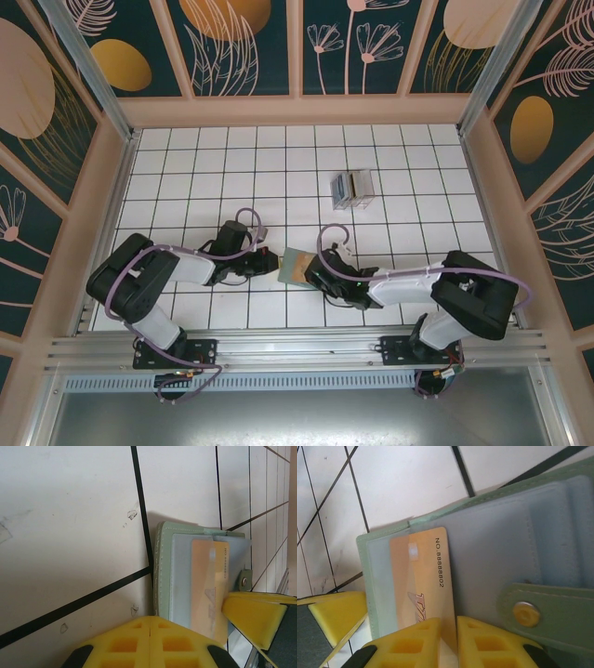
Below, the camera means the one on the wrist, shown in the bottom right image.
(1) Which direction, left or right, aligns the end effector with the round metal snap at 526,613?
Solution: Right
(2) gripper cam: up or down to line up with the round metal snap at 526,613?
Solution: Up
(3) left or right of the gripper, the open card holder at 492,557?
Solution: Right
